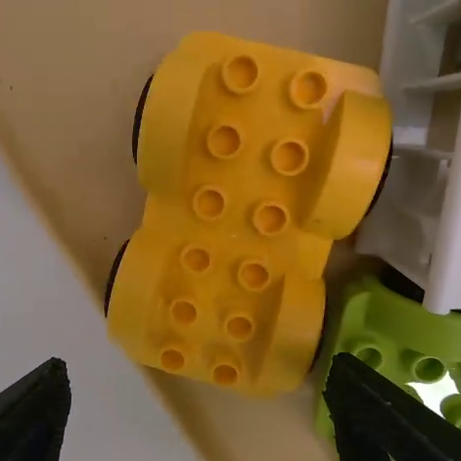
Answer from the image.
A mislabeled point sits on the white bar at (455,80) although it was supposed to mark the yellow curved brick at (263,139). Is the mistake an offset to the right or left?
right
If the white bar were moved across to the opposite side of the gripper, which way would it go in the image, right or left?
left
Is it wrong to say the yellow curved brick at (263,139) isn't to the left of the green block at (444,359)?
yes
